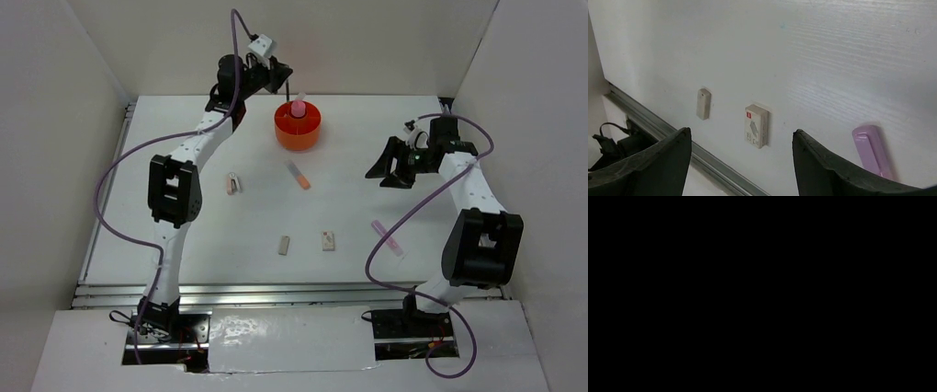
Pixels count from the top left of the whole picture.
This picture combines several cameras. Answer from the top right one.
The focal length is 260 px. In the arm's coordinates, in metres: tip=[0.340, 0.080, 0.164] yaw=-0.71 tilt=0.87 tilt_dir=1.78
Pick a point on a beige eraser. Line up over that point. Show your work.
Beige eraser: at (704, 104)
Spot straight below the gripper: (850, 79)
Offset right in the picture ≈ -0.234 m
Offset up in the picture ≈ -0.092 m
Picture right, in the arm's axes = (cos(yaw), sin(yaw)) = (cos(-0.71), sin(-0.71)) = (0.758, -0.652)
Picture up, in the arm's axes = (-sin(yaw), cos(yaw)) = (0.652, 0.758)
Move = offset right × picture right + offset up × picture up = -0.234 × (0.758, -0.652) + (-0.092) × (0.652, 0.758) = (-0.237, 0.083) m
Goal = tip + move = (0.340, 0.080) + (-0.237, 0.083) = (0.103, 0.163) m
Length of the move = √((-0.237)² + 0.083²) = 0.251 m
Lined up before the move (within 0.02 m)? 0.251 ≥ 0.02, so no
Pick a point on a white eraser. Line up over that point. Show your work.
White eraser: at (756, 126)
Spot straight below the gripper: (850, 79)
Offset right in the picture ≈ -0.112 m
Offset up in the picture ≈ -0.087 m
Picture right, in the arm's axes = (cos(yaw), sin(yaw)) = (cos(-0.71), sin(-0.71)) = (0.758, -0.652)
Picture up, in the arm's axes = (-sin(yaw), cos(yaw)) = (0.652, 0.758)
Move = offset right × picture right + offset up × picture up = -0.112 × (0.758, -0.652) + (-0.087) × (0.652, 0.758) = (-0.142, 0.007) m
Goal = tip + move = (0.340, 0.080) + (-0.142, 0.007) = (0.198, 0.087) m
Length of the move = √((-0.142)² + 0.007²) = 0.142 m
Lined up before the move (within 0.02 m)? 0.142 ≥ 0.02, so no
